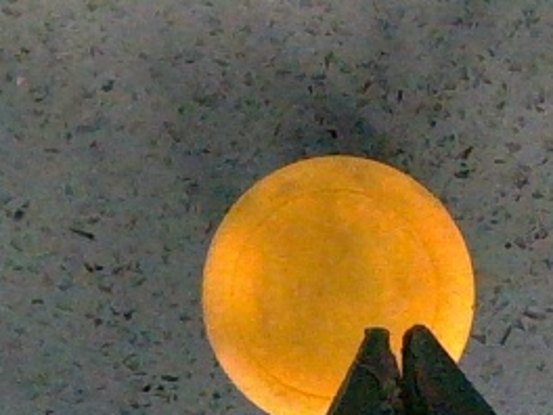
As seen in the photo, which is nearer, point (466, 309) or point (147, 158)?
point (466, 309)

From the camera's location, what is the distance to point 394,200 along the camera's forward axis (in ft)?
0.36

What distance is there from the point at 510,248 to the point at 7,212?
0.11 meters

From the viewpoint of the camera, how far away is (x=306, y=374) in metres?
0.11

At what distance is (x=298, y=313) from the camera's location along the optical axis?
0.11 meters

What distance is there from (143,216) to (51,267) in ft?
0.07

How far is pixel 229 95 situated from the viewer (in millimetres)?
186

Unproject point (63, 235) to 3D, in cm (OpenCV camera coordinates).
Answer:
(-4.6, 0.6, 18.7)

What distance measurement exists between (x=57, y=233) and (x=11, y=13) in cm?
5.2

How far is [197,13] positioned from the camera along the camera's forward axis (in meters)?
0.19

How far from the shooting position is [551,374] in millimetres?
172

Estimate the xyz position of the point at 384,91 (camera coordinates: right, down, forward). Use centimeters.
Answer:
(2.4, -2.6, 18.2)

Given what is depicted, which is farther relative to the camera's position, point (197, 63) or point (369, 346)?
point (197, 63)

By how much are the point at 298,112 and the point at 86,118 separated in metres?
0.05

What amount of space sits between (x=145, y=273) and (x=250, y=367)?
7.8 cm

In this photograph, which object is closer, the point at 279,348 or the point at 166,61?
the point at 279,348

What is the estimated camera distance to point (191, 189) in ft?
0.61

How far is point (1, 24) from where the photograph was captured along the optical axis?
0.19 metres

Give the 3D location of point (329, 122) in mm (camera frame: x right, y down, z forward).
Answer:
(12, -19, 183)

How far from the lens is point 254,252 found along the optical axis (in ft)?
0.37
